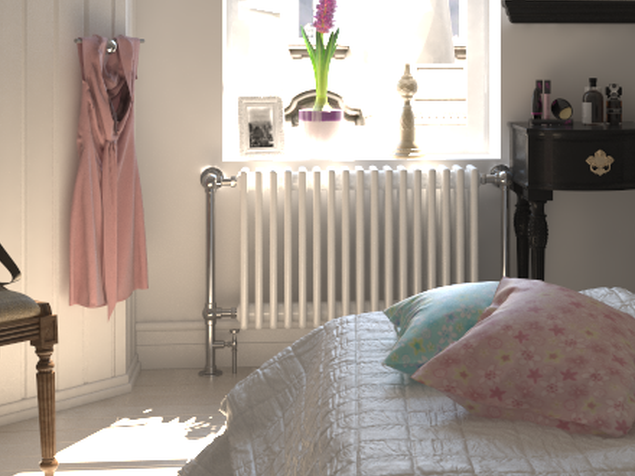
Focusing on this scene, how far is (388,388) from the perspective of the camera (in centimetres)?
223

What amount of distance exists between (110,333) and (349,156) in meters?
1.03

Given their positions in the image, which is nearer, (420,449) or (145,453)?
(420,449)

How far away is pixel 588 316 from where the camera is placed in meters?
2.07

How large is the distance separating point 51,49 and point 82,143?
295mm

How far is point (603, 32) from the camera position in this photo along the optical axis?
4315 millimetres

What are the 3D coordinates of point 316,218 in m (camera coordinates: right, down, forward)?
(0.00, -0.07, 4.22)

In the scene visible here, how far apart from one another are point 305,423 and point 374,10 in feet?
7.22

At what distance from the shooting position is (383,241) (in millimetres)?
4365

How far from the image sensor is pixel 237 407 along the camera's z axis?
2768mm

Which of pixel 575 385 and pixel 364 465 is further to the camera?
pixel 575 385

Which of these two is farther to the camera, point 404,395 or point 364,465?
point 404,395

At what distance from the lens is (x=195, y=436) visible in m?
3.70

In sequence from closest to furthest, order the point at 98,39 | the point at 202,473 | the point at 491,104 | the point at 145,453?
the point at 202,473 → the point at 145,453 → the point at 98,39 → the point at 491,104

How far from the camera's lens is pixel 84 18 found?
389cm

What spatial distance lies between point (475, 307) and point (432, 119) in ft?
7.76

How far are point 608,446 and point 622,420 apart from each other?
59mm

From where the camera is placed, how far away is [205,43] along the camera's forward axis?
429 centimetres

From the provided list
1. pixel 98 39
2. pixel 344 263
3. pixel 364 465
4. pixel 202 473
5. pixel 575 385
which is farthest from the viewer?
pixel 344 263

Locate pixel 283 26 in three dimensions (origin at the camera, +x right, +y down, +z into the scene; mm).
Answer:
(-124, -756, 4538)

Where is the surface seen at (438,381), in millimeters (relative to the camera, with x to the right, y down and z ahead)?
(191, 223, 2053)

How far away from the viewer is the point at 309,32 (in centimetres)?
454

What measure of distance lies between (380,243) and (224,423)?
3.01 feet
